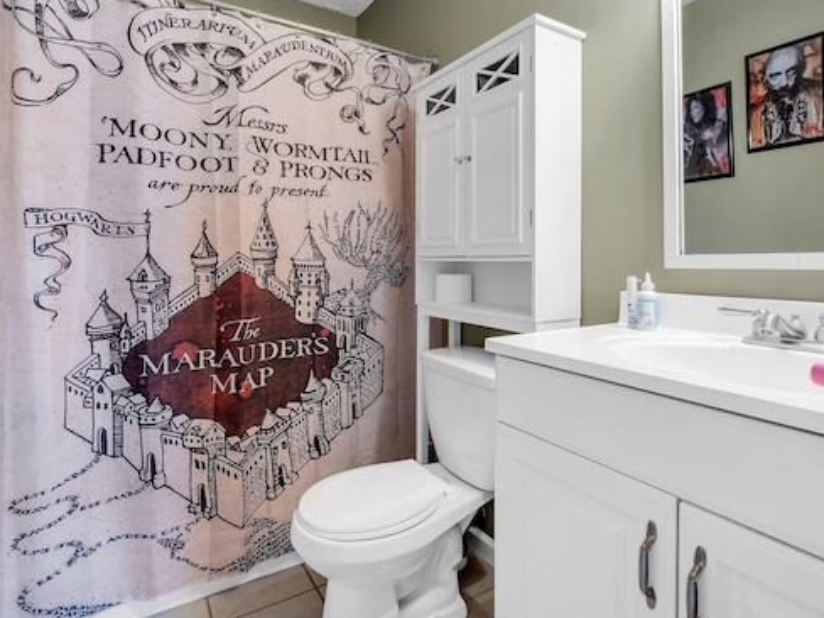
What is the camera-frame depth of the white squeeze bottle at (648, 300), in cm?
114.7
